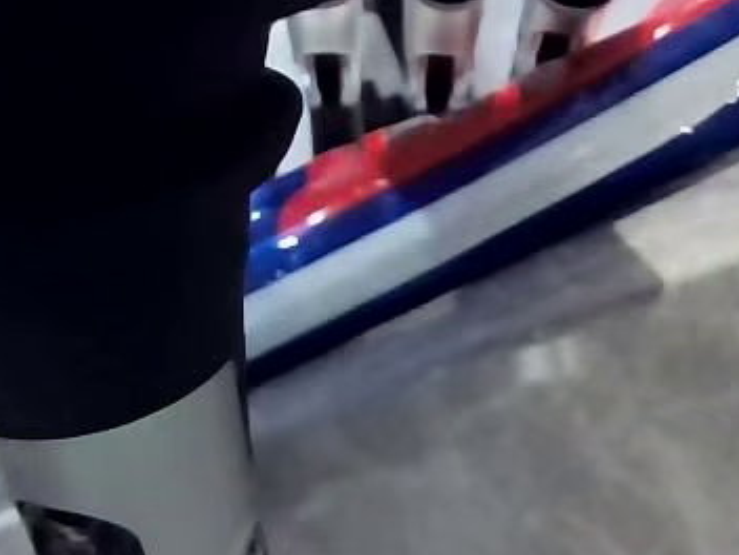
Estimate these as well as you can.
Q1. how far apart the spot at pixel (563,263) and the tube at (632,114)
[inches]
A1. I get 1.2 in.

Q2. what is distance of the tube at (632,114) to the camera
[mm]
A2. It's 106 mm away.

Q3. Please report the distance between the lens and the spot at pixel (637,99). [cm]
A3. About 10.6 cm from the camera.

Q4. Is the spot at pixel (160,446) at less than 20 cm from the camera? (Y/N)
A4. Y

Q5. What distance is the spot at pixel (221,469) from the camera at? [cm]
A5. Roughly 8.8 cm from the viewpoint.

